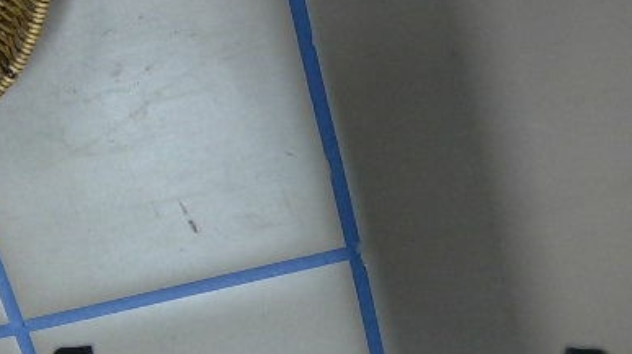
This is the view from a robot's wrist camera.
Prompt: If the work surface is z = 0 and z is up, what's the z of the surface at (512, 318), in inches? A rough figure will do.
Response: 0

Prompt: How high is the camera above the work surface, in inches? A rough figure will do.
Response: 18

